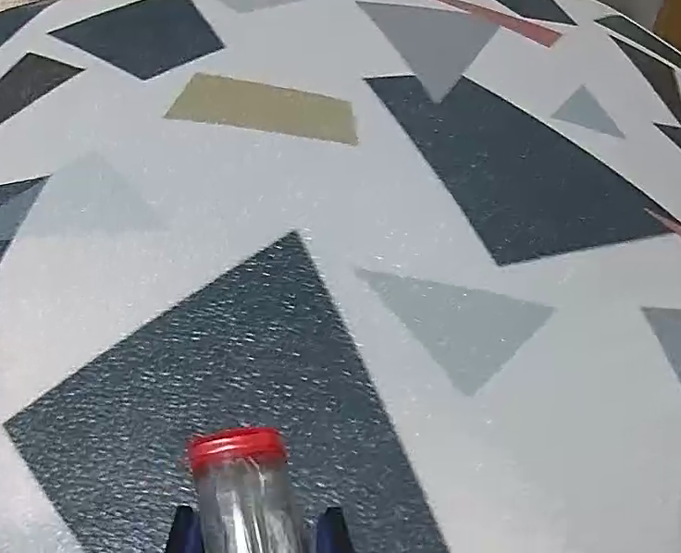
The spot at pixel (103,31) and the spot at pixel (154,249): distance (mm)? 220
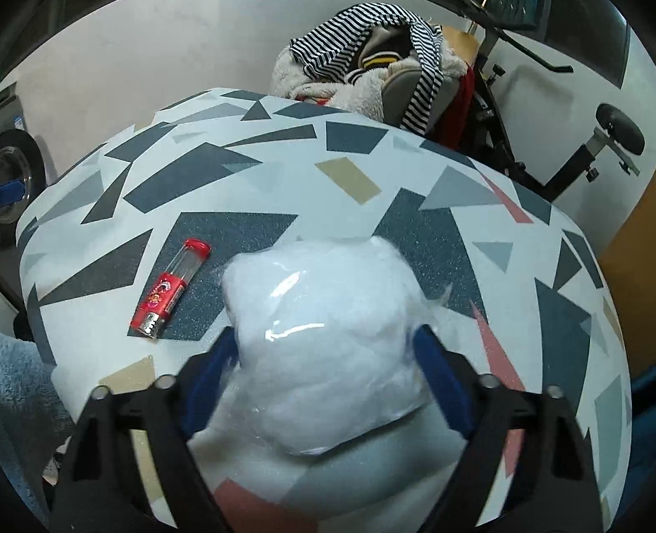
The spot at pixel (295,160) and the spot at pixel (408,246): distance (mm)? 170
